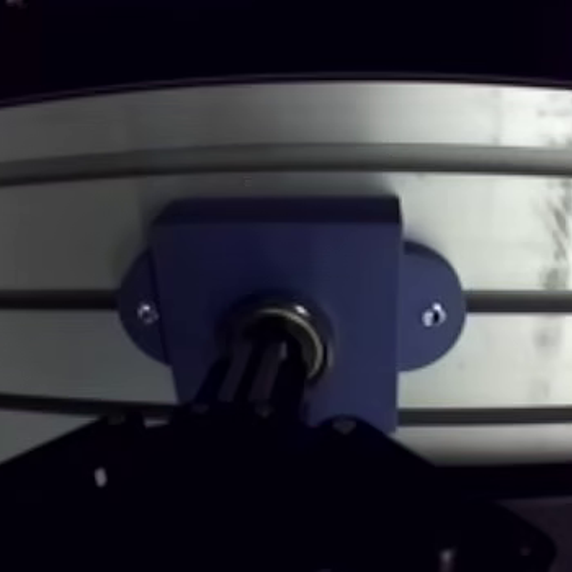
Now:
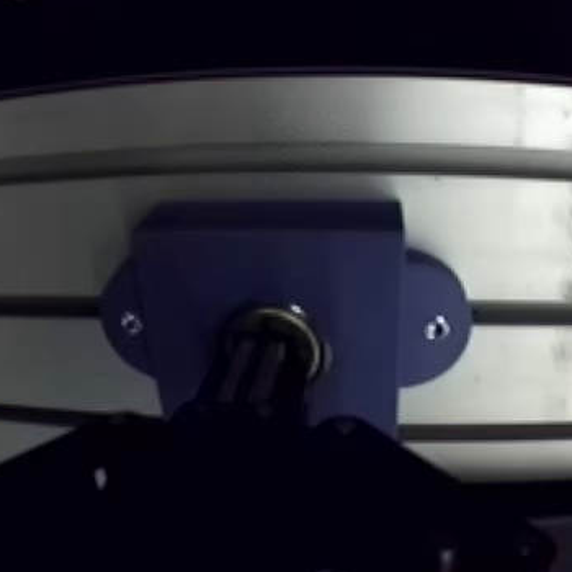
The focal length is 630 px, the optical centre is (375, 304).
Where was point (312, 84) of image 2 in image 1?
[307, 89]
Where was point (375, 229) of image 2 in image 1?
[373, 223]
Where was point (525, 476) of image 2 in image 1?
[513, 459]
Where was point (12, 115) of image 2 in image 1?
[27, 119]
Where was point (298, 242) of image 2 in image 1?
[294, 235]
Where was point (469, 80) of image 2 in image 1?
[452, 84]
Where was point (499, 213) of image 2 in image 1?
[481, 207]
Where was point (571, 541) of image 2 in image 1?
[559, 523]
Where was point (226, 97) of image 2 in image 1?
[227, 102]
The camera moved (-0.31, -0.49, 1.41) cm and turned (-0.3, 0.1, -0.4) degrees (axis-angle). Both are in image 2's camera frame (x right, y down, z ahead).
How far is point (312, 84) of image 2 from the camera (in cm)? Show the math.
Same point in image 1: (307, 89)
Lens distortion: too large to triangulate
Depth ≈ 16.6 cm
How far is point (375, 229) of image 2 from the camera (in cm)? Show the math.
Same point in image 1: (373, 223)
Lens distortion: small
Without the rotation = (373, 223) rotated by (0.3, -0.1, 0.4) degrees = (372, 220)
Parallax in y = 220 − 229 = -9 px, too small to triangulate
Depth ≈ 16.8 cm
